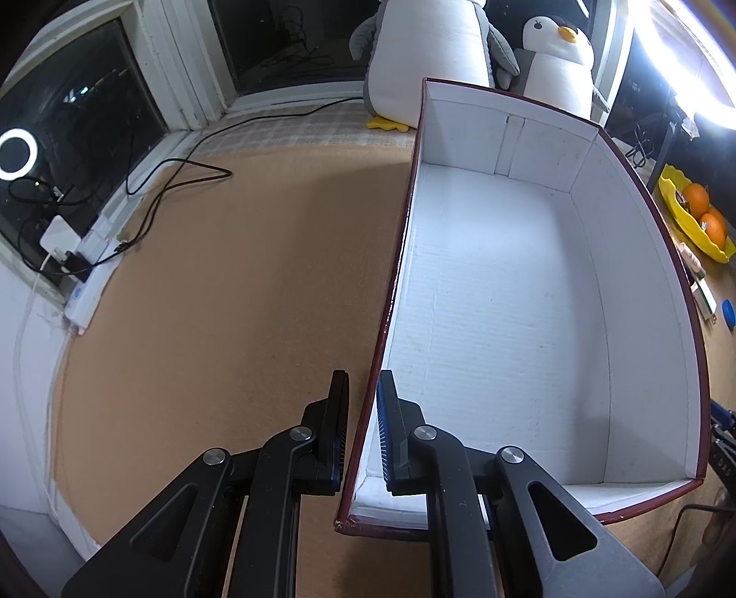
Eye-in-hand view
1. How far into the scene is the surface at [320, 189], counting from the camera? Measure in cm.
27.0
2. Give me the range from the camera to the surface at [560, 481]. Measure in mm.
131
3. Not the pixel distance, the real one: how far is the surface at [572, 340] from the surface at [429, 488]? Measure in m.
0.189
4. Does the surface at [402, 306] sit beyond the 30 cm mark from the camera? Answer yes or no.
no
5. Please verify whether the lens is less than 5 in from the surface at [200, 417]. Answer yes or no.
no
